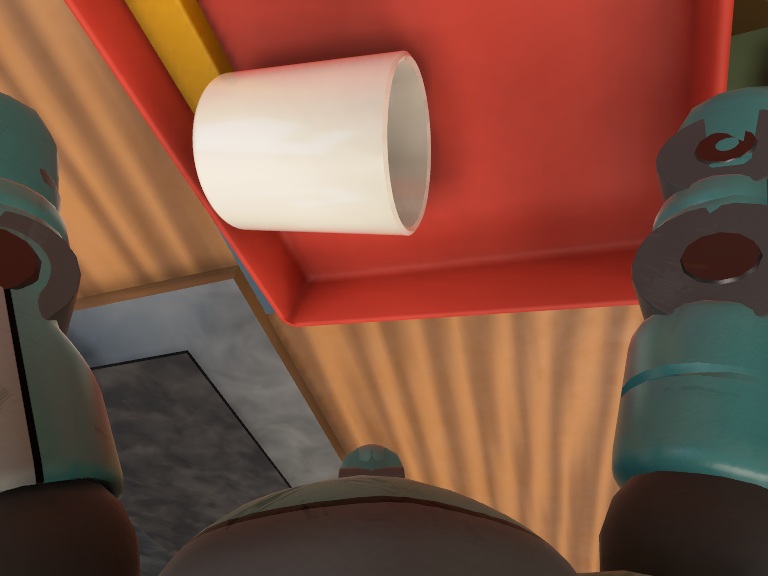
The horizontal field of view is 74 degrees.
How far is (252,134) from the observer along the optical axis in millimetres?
224

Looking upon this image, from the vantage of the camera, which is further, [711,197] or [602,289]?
[602,289]

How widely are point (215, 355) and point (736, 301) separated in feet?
1.542

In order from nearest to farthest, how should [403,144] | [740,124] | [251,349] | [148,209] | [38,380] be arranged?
[38,380] < [740,124] < [403,144] < [148,209] < [251,349]

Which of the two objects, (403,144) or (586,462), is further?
(586,462)

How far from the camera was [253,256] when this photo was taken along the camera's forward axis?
33.2cm

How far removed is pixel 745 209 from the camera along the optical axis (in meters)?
0.075

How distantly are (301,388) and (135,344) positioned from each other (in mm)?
162

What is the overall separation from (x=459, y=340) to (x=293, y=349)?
16.3cm

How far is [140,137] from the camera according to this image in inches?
14.18

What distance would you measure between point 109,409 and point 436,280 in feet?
1.310

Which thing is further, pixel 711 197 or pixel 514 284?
pixel 514 284

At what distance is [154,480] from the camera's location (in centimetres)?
63.3

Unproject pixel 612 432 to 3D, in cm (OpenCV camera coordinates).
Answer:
(26.5, 16.8, 59.5)

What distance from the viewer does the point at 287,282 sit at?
1.197ft

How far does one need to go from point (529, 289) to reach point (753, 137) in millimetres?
226

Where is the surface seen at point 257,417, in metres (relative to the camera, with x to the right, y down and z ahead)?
(-0.136, 0.139, 0.550)

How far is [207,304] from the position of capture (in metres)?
0.441

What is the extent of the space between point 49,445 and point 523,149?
0.866ft

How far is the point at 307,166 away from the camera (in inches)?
8.64

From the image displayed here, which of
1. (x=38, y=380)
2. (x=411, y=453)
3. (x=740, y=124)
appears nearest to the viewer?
(x=38, y=380)

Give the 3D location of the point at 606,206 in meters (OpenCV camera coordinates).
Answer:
(0.126, -0.046, 0.289)

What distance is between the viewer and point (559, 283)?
302 mm
